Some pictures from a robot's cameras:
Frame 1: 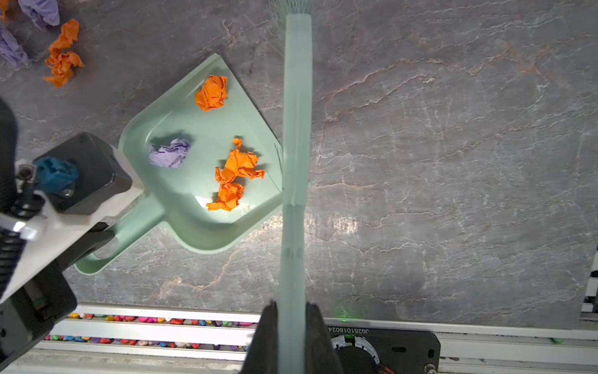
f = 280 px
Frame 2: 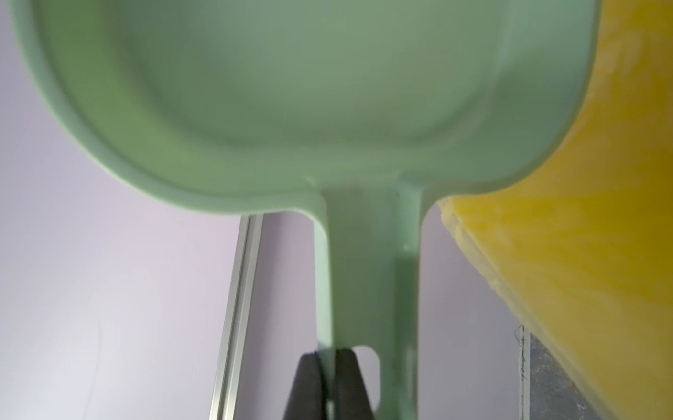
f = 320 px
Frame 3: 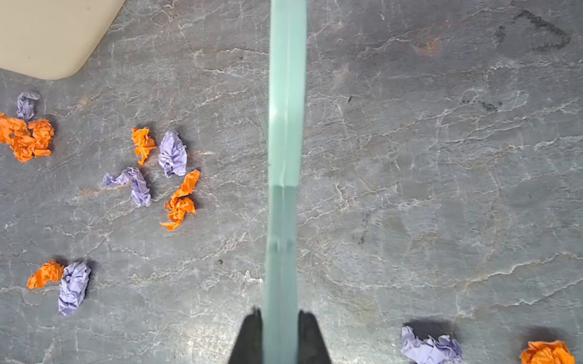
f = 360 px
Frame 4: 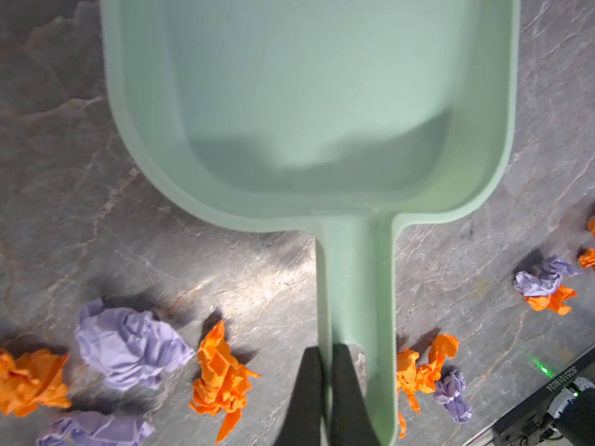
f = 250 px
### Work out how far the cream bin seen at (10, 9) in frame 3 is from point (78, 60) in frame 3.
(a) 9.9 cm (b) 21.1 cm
(a) 9.9 cm

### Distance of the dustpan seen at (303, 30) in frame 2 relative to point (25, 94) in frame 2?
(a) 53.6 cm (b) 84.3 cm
(a) 53.6 cm

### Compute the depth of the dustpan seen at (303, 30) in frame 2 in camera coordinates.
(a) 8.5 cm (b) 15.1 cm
(a) 8.5 cm

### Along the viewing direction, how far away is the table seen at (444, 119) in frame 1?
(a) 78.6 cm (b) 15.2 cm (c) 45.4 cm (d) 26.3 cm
(d) 26.3 cm

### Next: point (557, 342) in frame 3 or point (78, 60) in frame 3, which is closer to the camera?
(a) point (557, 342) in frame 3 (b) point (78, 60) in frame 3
(a) point (557, 342) in frame 3

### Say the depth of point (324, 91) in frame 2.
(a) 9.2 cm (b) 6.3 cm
(a) 9.2 cm

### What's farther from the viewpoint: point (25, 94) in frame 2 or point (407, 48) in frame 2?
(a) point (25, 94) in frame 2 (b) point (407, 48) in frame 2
(a) point (25, 94) in frame 2

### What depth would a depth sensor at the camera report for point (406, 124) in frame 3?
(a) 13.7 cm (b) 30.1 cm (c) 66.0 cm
(b) 30.1 cm

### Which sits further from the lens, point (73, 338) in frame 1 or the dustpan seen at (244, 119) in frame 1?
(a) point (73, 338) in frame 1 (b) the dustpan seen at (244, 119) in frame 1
(a) point (73, 338) in frame 1

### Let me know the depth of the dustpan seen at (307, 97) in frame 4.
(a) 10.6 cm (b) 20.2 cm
(a) 10.6 cm

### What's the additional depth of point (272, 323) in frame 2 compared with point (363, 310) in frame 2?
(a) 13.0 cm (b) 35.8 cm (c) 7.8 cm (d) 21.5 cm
(b) 35.8 cm

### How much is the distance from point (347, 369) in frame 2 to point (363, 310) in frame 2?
1.5 cm

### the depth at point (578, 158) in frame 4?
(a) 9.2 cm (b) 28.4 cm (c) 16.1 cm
(c) 16.1 cm

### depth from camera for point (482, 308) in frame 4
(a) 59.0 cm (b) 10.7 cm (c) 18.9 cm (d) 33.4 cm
(c) 18.9 cm

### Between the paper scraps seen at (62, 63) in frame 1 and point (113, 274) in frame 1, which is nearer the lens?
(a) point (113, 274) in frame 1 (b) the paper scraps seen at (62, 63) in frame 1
(b) the paper scraps seen at (62, 63) in frame 1

